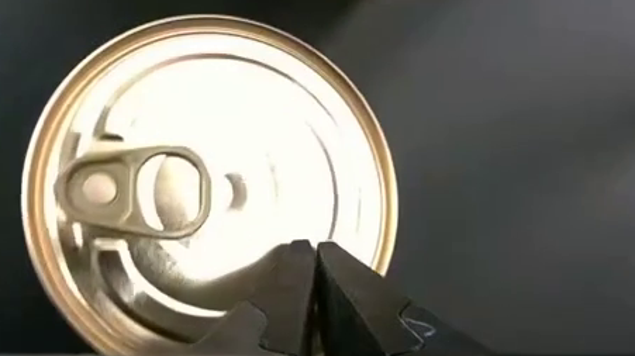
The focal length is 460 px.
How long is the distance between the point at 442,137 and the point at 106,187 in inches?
5.07

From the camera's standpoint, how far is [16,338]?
4.52 inches

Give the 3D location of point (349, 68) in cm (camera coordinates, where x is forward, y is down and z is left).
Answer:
(17.1, -4.1, -1.1)

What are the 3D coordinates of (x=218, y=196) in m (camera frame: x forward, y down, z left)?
(0.101, 0.004, 0.022)

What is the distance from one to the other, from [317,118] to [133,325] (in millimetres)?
63

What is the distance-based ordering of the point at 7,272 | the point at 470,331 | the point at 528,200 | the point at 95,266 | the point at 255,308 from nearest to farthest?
the point at 255,308 → the point at 95,266 → the point at 7,272 → the point at 470,331 → the point at 528,200

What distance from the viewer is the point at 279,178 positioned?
105 mm

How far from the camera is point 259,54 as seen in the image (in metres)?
0.111

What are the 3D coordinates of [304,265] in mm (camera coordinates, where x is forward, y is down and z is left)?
(90, 17, 3)

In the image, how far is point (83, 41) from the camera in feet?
0.440

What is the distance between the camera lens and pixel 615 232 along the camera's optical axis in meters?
0.208

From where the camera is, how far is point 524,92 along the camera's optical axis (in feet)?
0.666

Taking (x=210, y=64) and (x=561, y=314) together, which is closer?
(x=210, y=64)

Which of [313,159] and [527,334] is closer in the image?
[313,159]

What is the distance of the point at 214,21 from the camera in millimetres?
109

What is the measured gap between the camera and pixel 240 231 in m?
0.101

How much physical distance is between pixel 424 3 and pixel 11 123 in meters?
0.158

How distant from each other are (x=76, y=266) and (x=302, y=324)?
5.5cm

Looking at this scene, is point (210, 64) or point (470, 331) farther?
point (470, 331)

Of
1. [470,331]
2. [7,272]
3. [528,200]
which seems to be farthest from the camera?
[528,200]

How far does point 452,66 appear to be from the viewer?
19.1cm

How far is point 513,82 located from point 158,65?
156mm
